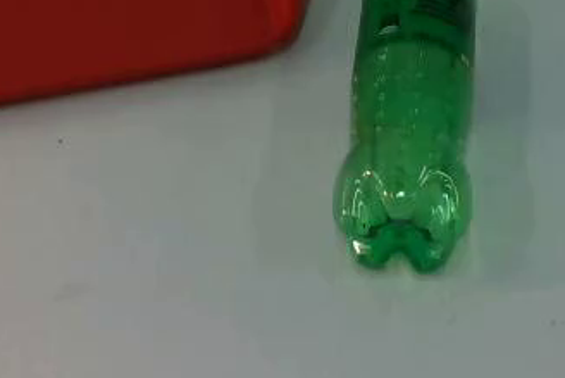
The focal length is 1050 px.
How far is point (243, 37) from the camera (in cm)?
59.4
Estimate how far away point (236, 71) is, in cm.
58.0
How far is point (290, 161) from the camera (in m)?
0.536
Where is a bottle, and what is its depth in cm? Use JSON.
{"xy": [403, 183], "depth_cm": 45.4}
